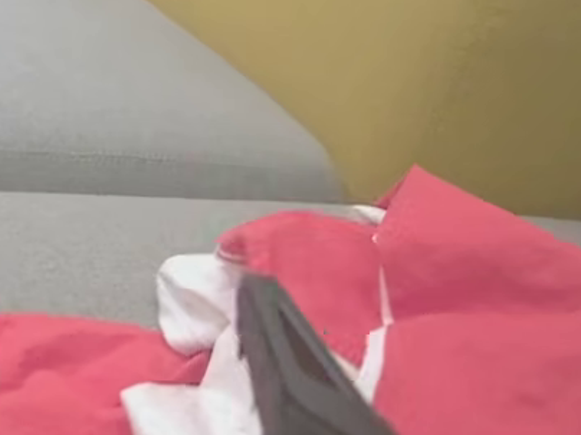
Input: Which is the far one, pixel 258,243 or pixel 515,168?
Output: Pixel 515,168.
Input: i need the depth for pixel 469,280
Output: 28.4 cm.
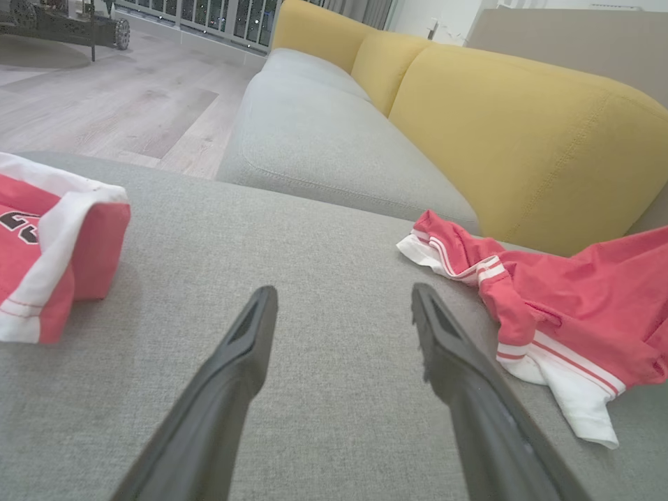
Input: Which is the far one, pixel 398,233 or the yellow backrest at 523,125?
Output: The yellow backrest at 523,125.
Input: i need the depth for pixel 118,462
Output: 15.7 cm.
